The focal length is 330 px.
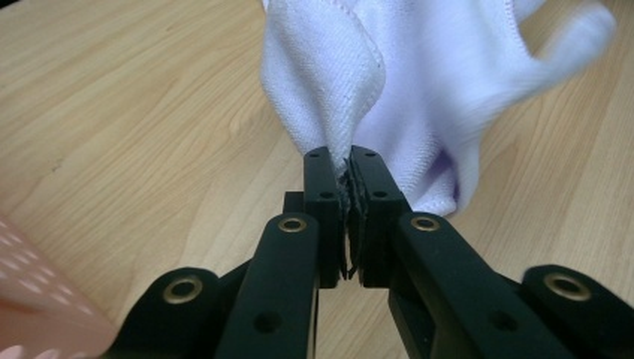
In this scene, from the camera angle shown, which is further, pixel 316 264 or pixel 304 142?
pixel 304 142

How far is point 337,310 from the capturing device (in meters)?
0.154

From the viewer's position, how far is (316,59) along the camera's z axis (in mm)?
118

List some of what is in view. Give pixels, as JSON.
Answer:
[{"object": "cloth", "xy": [419, 68]}]

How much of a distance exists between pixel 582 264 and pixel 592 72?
16.3cm

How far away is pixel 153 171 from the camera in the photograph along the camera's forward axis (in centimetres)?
20.5

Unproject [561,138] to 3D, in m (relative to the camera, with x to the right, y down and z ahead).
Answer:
(0.157, -0.027, 0.207)

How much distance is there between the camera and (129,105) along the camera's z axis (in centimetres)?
24.1

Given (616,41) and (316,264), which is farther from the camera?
(616,41)

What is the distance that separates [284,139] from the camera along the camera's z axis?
0.216 m

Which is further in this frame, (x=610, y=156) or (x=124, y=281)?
(x=610, y=156)

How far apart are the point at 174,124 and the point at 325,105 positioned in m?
0.152

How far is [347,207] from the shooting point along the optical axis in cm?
9.9

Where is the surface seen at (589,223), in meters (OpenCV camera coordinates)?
(0.147, 0.024, 0.173)

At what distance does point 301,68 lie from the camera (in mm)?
122

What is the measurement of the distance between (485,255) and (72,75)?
32.9 centimetres

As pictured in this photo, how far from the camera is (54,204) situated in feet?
0.638

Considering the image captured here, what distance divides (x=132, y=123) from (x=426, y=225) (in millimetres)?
226
